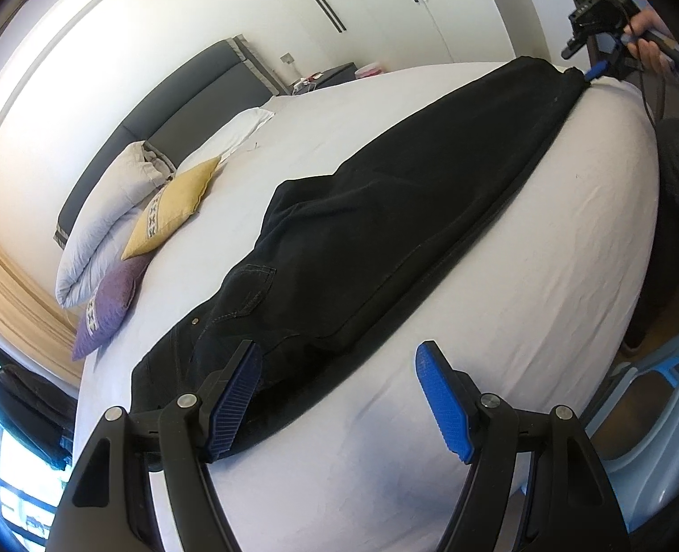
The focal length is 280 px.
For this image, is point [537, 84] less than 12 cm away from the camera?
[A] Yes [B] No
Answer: B
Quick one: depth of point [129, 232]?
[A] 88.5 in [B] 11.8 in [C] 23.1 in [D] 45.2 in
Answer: D
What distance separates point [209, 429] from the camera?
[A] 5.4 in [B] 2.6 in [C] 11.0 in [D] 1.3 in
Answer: B
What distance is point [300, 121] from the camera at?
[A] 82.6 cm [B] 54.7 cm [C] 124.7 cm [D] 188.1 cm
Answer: A
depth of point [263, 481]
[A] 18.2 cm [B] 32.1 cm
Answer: A
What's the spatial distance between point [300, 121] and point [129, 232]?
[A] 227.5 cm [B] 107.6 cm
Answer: B
